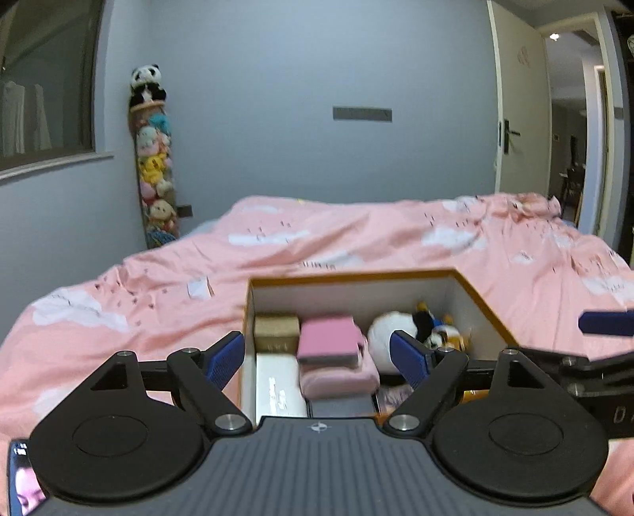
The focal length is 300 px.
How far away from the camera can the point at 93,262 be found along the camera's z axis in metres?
1.346

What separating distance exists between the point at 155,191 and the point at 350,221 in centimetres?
168.2

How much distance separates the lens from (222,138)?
1.886 meters

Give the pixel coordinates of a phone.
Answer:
[20,480]

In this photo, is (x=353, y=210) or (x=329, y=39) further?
(x=329, y=39)

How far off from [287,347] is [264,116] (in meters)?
1.906

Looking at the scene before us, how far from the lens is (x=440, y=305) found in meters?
0.439

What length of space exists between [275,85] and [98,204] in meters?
1.398

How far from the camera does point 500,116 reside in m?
1.643

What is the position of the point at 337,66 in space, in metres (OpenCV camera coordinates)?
(0.130, -1.408, 1.748)

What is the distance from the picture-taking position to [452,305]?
417 millimetres

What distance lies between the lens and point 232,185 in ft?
6.661

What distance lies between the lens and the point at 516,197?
1.124 m

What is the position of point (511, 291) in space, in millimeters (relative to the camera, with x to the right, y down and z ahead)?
(328, 44, 425)

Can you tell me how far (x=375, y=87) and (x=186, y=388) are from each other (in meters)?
2.221

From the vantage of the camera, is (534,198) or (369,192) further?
(369,192)

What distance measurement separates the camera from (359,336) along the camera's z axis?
36.5cm

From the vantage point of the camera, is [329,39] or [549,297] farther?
[329,39]
